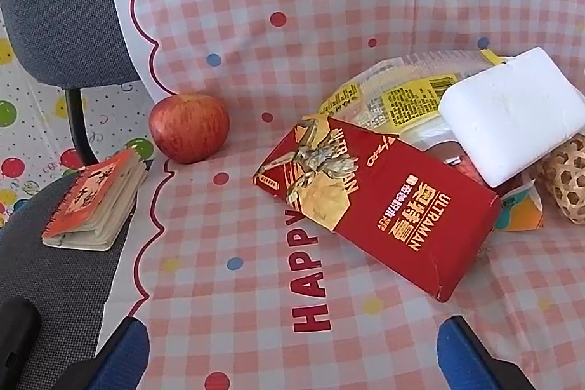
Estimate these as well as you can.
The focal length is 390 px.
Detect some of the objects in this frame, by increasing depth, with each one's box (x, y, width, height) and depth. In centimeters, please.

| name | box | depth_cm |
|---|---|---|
| small red book | [253, 115, 248, 186] | 23.8 |
| small red book | [42, 148, 105, 102] | 29.1 |
| yellow plastic package | [319, 51, 223, 180] | 29.5 |
| red apple | [148, 93, 82, 71] | 35.6 |

